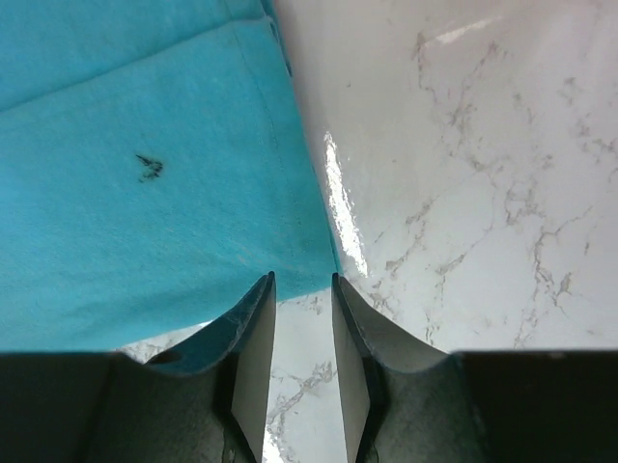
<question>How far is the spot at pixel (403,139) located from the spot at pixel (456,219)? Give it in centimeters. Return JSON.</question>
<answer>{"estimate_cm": 4.8}</answer>
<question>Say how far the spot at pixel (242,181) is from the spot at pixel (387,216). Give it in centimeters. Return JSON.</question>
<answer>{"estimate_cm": 6.9}</answer>
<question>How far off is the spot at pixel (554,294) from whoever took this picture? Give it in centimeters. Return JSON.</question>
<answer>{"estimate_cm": 20.1}</answer>
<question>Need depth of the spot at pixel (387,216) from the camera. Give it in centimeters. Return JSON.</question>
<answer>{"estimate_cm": 17.8}</answer>
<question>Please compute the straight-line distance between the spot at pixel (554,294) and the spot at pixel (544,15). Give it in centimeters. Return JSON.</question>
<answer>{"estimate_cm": 13.6}</answer>
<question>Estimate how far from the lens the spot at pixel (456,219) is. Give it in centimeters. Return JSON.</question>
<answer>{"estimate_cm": 18.2}</answer>
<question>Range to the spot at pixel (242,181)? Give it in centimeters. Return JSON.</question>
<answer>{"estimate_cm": 16.6}</answer>
